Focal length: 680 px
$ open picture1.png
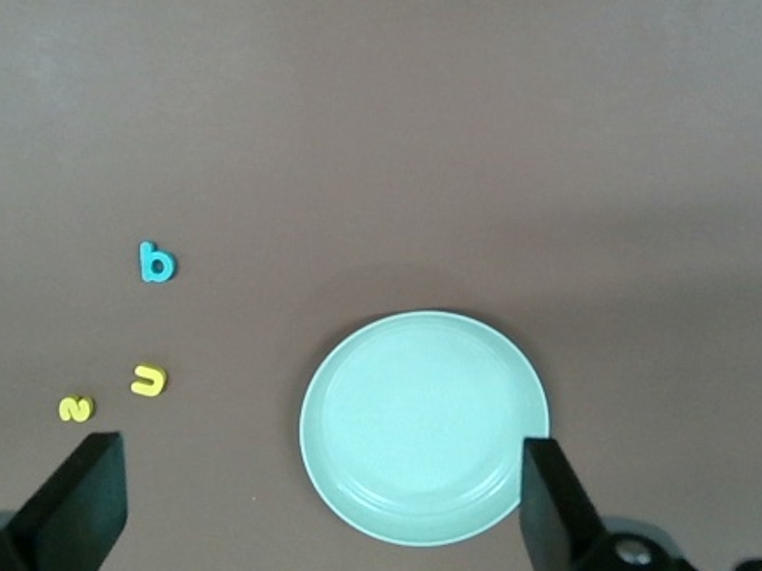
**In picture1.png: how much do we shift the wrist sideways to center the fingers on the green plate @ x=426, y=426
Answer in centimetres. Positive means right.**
+5.8

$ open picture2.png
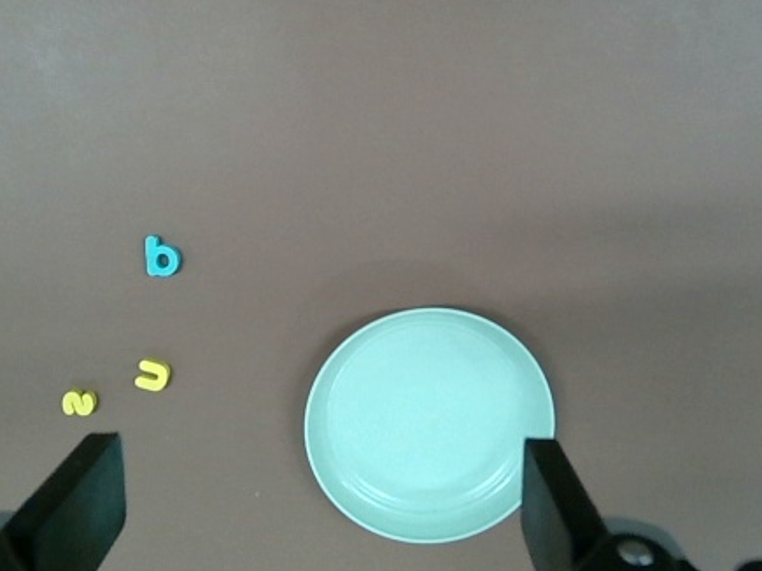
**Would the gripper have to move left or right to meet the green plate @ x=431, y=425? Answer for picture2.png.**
right

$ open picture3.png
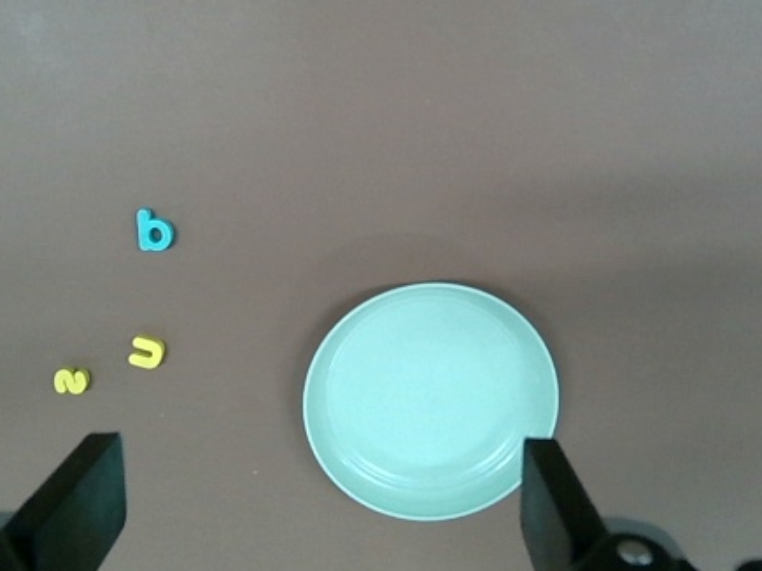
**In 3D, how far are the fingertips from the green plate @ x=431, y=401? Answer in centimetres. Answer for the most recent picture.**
40.0

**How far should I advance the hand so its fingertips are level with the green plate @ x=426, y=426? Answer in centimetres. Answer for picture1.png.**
37.9

